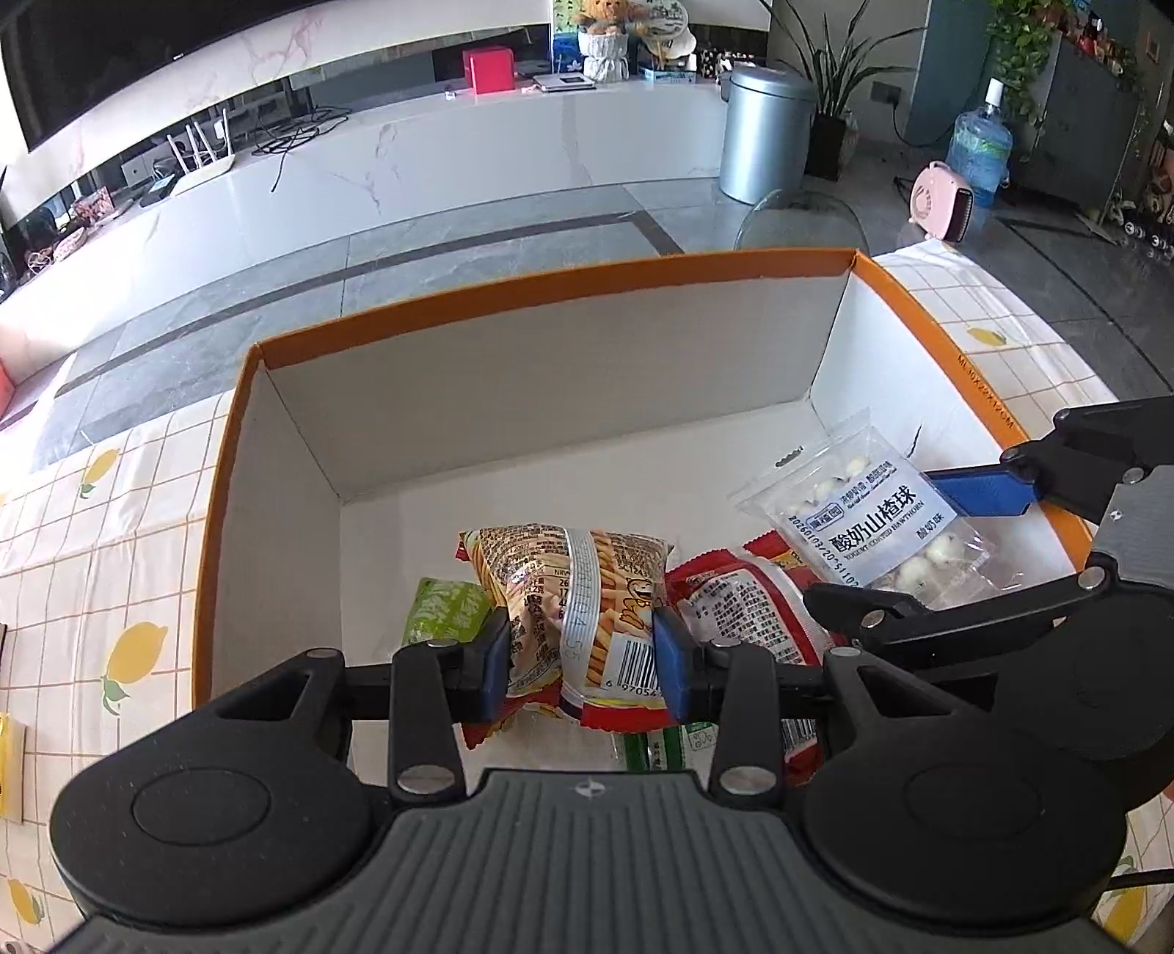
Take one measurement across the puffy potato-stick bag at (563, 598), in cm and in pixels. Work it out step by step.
True size: about 5.2 cm
Edge pixels: (563, 527), (563, 714)
Size in pixels = 714 - 527 = 187 px
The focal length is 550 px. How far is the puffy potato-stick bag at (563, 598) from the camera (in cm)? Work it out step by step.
Distance = focal length * true size / size in pixels = 550 * 5.2 / 187 = 15.3 cm
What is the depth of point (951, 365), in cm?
19.9
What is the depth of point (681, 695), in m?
0.10
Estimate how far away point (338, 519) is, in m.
0.27
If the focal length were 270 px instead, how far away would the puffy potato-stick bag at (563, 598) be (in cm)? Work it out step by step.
Distance = focal length * true size / size in pixels = 270 * 5.2 / 187 = 7.5 cm
